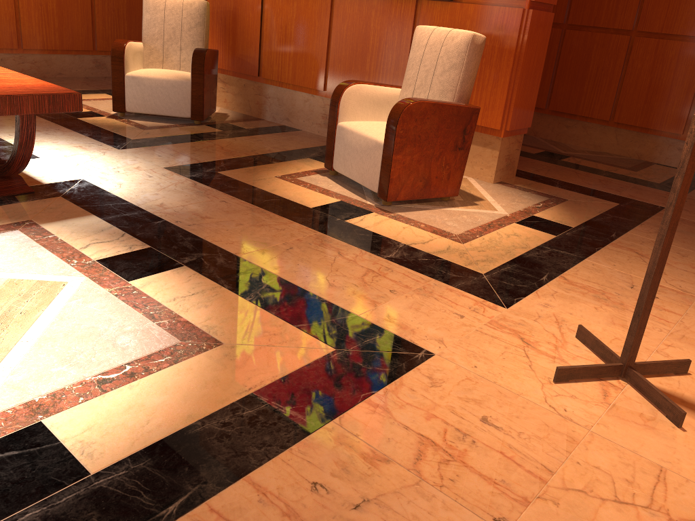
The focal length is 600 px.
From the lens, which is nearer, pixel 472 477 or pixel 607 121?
pixel 472 477

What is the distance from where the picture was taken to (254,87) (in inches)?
215

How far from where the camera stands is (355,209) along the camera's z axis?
3262 mm

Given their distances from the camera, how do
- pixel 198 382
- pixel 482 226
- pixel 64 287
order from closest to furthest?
pixel 198 382 < pixel 64 287 < pixel 482 226

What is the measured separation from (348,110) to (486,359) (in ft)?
7.06

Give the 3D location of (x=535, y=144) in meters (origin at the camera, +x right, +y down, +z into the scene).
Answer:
(1.78, -0.86, 5.67)

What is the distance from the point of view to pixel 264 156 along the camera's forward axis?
13.7 ft

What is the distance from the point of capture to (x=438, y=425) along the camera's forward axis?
1.59 meters

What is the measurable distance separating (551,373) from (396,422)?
1.97 feet

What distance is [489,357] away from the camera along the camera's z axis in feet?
6.38

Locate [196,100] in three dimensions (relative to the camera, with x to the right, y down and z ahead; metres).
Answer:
(-1.22, -1.10, 4.85)

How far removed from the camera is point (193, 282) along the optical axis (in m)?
2.24

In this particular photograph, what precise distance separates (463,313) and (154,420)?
46.2 inches

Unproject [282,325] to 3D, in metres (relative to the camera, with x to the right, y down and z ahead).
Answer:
(-0.22, 0.30, 2.01)

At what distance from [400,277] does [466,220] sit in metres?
0.94

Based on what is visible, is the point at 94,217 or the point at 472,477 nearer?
the point at 472,477

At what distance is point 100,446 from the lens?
54.9 inches

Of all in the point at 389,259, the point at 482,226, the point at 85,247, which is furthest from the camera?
the point at 482,226

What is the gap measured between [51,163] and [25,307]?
1.82 m

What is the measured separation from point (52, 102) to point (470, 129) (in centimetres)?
214

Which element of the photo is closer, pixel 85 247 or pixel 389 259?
pixel 85 247

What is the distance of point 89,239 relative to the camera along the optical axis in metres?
2.51

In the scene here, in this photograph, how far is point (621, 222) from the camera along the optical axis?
3537mm
